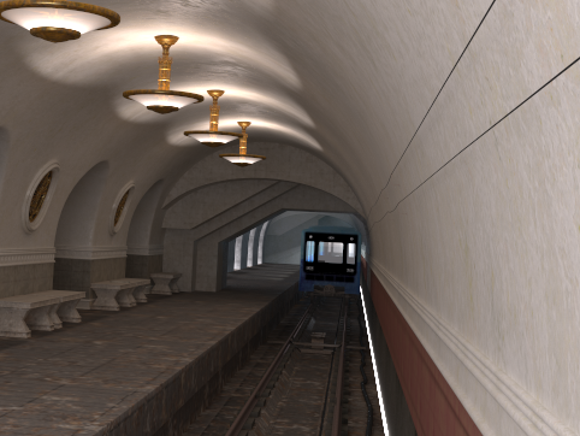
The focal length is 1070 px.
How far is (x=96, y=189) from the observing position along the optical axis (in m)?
20.6

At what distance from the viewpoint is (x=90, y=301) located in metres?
21.1

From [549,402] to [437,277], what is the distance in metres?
3.40

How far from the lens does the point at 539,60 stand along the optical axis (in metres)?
2.28

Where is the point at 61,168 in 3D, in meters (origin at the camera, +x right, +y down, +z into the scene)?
(-3.72, -0.81, 17.18)

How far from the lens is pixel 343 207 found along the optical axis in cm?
2967

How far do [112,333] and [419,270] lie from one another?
377 inches

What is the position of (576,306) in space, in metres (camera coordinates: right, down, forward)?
(0.60, 0.18, 2.35)

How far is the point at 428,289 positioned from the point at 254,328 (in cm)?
1588

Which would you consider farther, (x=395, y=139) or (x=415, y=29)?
(x=395, y=139)

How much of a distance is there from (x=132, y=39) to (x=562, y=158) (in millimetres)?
11179

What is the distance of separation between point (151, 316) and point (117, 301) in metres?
2.25

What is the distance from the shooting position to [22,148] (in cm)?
1480

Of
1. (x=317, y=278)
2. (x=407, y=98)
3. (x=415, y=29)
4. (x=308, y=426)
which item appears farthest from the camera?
(x=317, y=278)

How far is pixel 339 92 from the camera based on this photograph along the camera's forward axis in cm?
1023

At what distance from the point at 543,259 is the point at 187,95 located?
10.2m

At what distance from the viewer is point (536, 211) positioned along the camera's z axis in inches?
106

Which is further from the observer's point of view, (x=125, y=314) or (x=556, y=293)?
(x=125, y=314)

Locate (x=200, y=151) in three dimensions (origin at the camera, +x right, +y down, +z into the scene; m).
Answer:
(-2.19, -1.63, 25.97)

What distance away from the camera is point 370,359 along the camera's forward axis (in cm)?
2458

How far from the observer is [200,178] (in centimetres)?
2743

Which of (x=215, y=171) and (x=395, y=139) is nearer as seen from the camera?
(x=395, y=139)

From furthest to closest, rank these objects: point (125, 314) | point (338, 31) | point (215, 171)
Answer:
point (215, 171) > point (125, 314) > point (338, 31)
